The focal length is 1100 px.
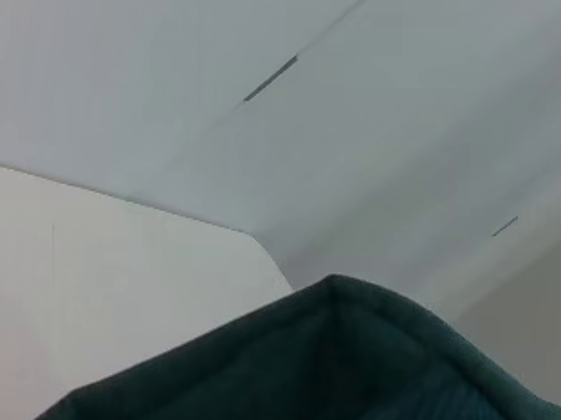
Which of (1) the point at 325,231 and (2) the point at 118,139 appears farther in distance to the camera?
(1) the point at 325,231

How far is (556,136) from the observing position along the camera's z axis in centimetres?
114.3

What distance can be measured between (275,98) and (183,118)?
74 mm

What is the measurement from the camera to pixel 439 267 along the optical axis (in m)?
1.359

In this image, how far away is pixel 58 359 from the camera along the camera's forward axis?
525 mm

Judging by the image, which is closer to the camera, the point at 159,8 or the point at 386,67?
the point at 159,8

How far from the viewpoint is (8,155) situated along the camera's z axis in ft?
1.972

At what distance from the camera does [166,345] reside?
638 millimetres

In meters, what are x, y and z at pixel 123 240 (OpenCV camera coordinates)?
(-0.096, 0.019, 0.680)

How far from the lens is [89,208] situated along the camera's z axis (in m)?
0.668

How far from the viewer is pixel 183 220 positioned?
31.10 inches

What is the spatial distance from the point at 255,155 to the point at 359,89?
0.288 ft

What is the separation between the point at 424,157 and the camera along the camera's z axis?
0.976m

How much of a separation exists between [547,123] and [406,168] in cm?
19.6

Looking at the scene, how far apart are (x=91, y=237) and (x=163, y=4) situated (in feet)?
0.512

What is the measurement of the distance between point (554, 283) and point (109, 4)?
1.197 metres

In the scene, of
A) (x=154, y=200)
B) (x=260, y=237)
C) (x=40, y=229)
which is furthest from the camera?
(x=260, y=237)

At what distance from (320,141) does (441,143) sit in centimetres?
18.6

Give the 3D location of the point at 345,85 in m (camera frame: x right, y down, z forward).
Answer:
(0.045, -0.086, 0.757)

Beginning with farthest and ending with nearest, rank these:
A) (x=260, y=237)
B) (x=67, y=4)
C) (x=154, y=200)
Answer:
(x=260, y=237), (x=154, y=200), (x=67, y=4)

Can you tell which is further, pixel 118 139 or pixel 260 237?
pixel 260 237

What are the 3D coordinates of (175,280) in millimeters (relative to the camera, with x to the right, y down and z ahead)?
(-67, 45, 709)

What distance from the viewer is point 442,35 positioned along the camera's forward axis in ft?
2.530
